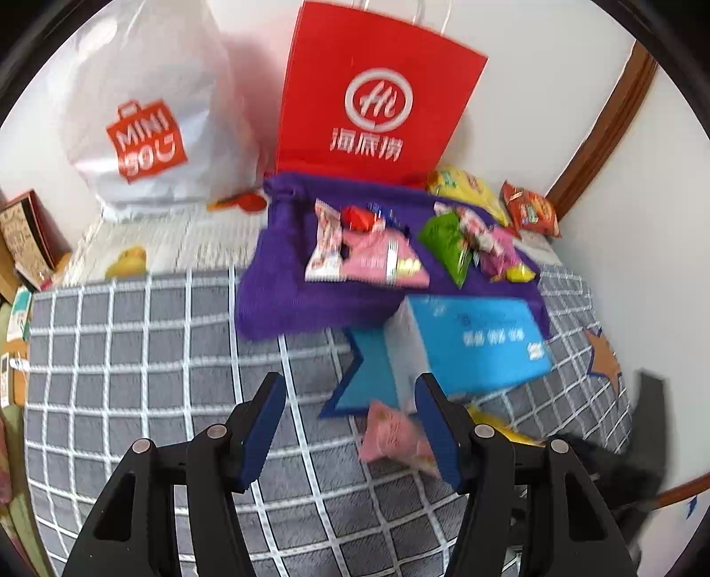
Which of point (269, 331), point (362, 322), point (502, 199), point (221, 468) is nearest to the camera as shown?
point (221, 468)

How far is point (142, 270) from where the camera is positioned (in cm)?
22.8

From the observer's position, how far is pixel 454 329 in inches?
8.04

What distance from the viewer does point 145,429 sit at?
152 mm

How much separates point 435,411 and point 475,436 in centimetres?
2.0

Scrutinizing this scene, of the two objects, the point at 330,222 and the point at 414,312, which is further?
the point at 330,222

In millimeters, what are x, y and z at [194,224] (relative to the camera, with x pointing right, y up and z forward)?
(-187, 101, 280)

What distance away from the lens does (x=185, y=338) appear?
0.658ft

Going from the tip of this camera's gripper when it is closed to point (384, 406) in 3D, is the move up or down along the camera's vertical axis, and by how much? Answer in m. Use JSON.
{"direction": "down", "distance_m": 0.046}

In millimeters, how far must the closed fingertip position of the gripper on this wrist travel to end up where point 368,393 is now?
97

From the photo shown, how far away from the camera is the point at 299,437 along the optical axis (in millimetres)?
186

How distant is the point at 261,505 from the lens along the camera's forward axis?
0.487 ft

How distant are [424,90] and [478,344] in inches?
11.69

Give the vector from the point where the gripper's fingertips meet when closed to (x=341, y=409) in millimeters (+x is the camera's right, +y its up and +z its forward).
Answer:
(-6, -46, 76)

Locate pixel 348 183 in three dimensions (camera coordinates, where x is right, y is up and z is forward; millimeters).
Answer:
(-2, 168, 344)

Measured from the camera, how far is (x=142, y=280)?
20.6 cm

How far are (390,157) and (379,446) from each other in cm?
34.0

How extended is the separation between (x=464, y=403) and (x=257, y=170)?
37.3 cm

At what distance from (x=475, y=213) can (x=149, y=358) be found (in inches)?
19.06

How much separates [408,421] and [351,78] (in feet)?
1.16

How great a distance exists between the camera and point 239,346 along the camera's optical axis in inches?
8.36

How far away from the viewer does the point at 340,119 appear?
0.27 meters

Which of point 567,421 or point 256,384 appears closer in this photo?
point 256,384

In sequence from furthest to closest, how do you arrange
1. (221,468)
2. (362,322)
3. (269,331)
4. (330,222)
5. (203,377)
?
(330,222) > (362,322) > (269,331) > (203,377) > (221,468)

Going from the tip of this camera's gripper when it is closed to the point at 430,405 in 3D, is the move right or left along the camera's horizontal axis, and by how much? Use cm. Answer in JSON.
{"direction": "right", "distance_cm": 3.0}

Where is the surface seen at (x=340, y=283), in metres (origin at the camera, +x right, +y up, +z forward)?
(-0.008, 0.022, 0.250)

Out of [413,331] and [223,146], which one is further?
[223,146]
